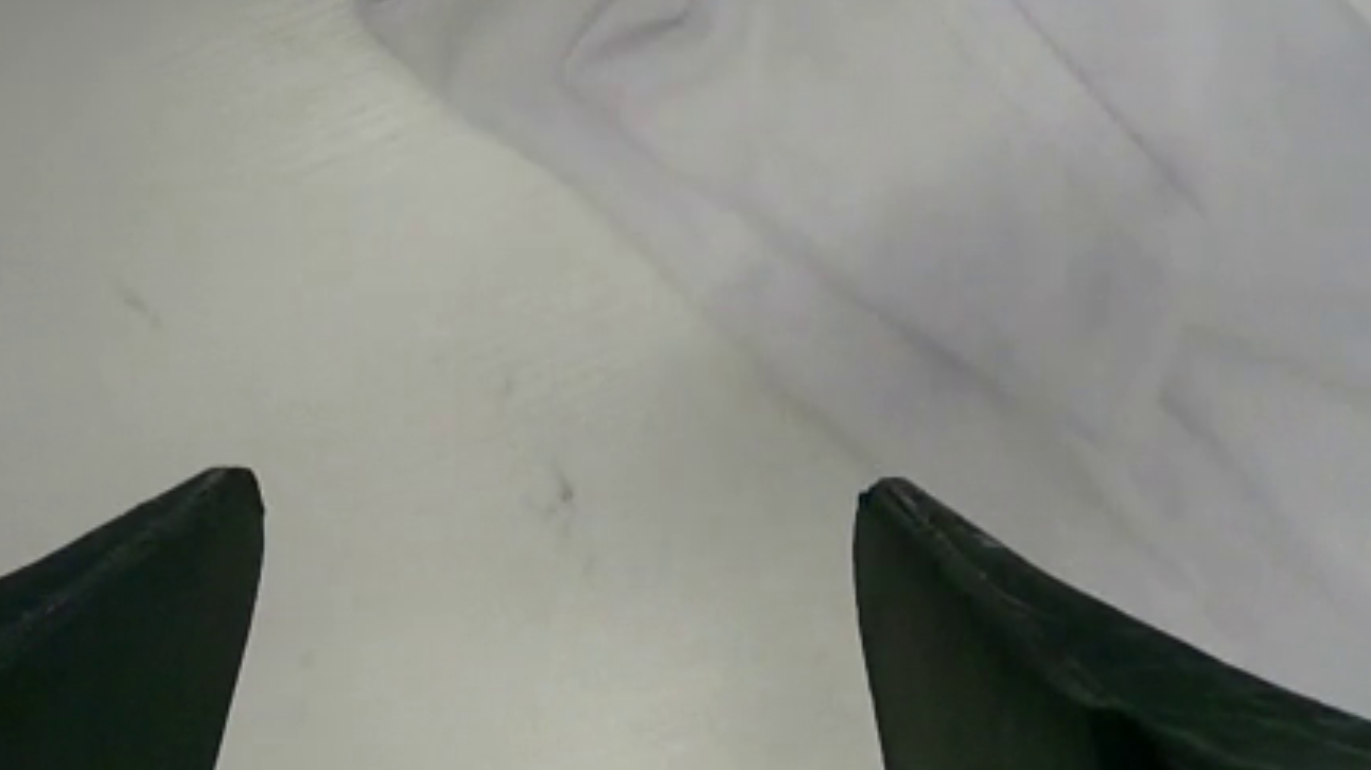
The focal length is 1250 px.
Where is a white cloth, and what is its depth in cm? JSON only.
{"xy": [908, 4], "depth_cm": 31.6}
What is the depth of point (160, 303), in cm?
35.3
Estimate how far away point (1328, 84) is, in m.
0.31
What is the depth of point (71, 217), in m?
0.35
